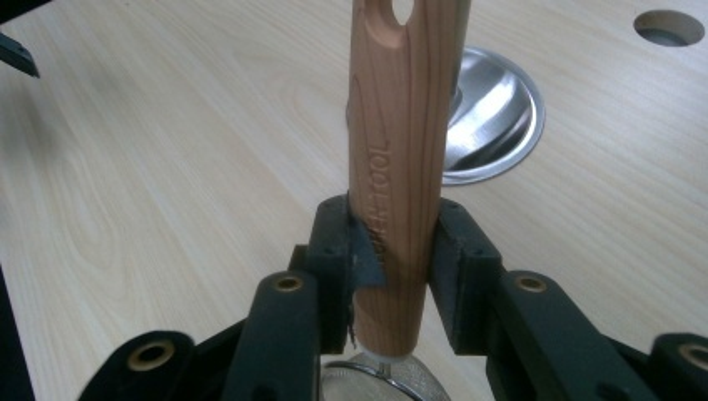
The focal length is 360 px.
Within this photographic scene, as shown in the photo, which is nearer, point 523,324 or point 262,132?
point 523,324

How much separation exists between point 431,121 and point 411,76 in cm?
1.0

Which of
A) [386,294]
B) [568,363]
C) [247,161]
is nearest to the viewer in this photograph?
[568,363]

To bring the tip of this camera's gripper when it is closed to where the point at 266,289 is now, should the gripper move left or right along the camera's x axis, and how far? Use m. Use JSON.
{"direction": "left", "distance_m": 0.025}

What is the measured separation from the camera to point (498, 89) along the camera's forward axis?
279 mm

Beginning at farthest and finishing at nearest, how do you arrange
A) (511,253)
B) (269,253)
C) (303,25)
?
(303,25), (269,253), (511,253)

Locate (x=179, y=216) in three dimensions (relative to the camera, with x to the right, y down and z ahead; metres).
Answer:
(-0.126, 0.012, 0.263)

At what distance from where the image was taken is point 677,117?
9.97 inches

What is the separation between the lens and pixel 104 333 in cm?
22.6

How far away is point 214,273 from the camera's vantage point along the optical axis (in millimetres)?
237

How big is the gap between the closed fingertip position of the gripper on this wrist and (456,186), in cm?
14.9

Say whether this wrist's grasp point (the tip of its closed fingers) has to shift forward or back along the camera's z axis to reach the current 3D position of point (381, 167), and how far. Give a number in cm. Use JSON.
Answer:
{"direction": "back", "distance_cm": 3.3}

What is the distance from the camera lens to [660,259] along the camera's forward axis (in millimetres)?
207

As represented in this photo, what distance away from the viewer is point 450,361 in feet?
0.64

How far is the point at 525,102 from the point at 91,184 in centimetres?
34.4

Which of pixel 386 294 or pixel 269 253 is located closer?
pixel 386 294

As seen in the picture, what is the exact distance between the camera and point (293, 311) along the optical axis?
62 mm

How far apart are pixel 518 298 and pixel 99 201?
312mm

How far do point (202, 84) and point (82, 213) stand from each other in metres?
0.15

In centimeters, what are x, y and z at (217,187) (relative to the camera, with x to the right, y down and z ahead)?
(-10.1, -0.9, 27.1)

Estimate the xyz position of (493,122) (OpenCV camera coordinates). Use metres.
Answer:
(0.103, -0.057, 0.265)

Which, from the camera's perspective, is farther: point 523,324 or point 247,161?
point 247,161

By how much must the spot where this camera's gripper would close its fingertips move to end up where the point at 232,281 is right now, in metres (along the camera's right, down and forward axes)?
(-0.086, 0.046, 0.120)

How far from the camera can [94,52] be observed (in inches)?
14.88

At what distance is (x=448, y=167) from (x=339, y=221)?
17.9 cm

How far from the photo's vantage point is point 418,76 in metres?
0.07

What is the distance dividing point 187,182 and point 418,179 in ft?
0.79
